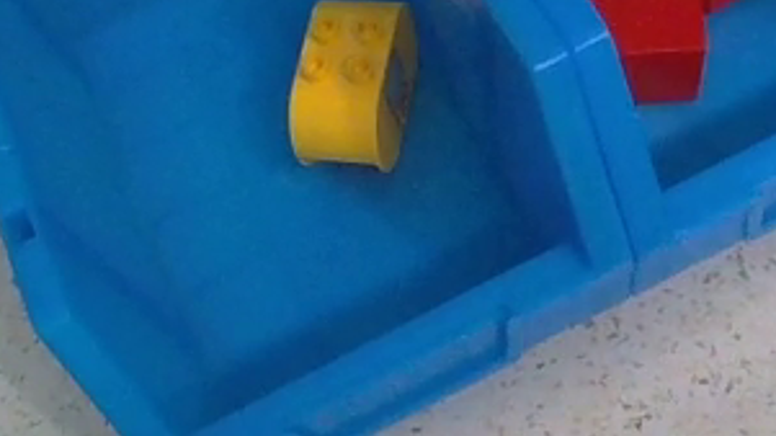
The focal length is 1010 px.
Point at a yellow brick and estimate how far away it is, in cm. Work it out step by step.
Location: (357, 68)
Edge pixels: (346, 160), (361, 0)
Size in pixels = sqrt((361 - 346)**2 + (160 - 0)**2) = 161 px
Physical size ~ 5.7 cm
Depth = focal length * physical size / size in pixels = 1010 * 5.7 / 161 = 35.8 cm
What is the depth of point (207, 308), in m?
0.370
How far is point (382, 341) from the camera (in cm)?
29.3
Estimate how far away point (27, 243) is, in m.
0.263
